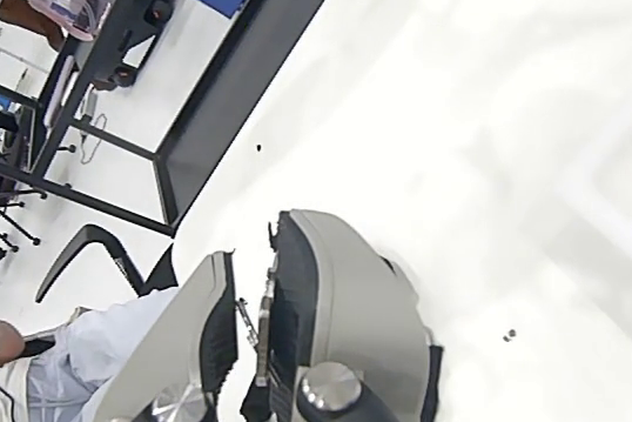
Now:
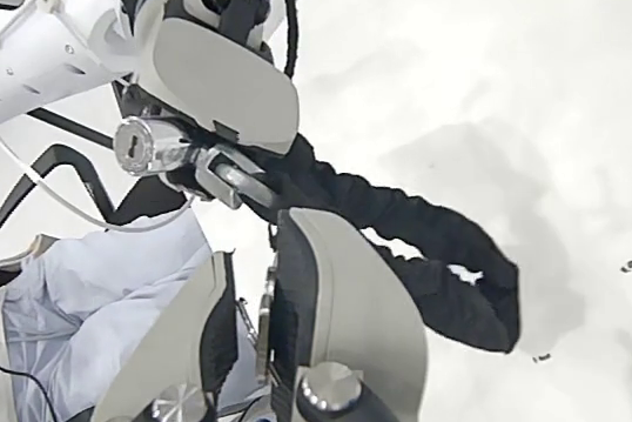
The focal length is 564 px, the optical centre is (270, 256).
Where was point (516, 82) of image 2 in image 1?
[425, 157]
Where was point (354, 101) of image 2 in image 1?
[297, 169]
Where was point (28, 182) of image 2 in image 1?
[65, 257]
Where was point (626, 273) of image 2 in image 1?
[508, 341]
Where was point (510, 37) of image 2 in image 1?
[422, 114]
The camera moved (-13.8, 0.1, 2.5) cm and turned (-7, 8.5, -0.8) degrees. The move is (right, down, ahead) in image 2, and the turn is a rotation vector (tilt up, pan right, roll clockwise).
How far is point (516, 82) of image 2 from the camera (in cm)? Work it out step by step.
Match in image 1: (425, 157)
Lens distortion: too large to triangulate
Depth ≈ 44.6 cm
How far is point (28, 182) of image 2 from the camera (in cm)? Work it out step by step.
Match in image 1: (65, 257)
Lens distortion: small
With the camera's turn undone = (65, 257) rotated by (7, -8.5, 0.8) degrees = (-38, 182)
Shift in x = -38 - 28 = -66 px
Pixels from centre = -38 - 270 = -308 px
Depth = (focal length * move right - pixels from centre * move ahead) / shift = (564 * (-13.8) - (-308) * 2.5) / (-66) = (-7783.2 - (-770)) / (-66) = -7013.2 / (-66) = 106.3 cm
